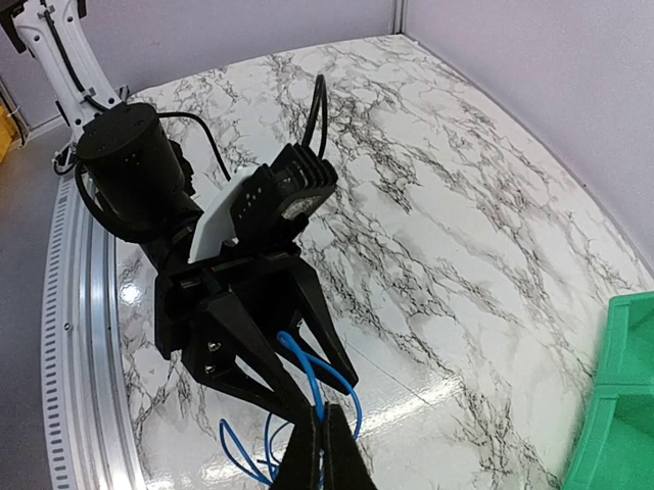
[INFO] estimated 3D distance, the spot at pixel (481, 393) to the spot at pixel (176, 77): 0.88 m
[INFO] depth to the spot at pixel (136, 353): 0.34 m
[INFO] the spot at pixel (453, 274) depth value: 0.39 m
[INFO] the spot at pixel (372, 67) depth estimate: 0.68 m
[INFO] the spot at pixel (481, 393) distance from lens: 0.31 m
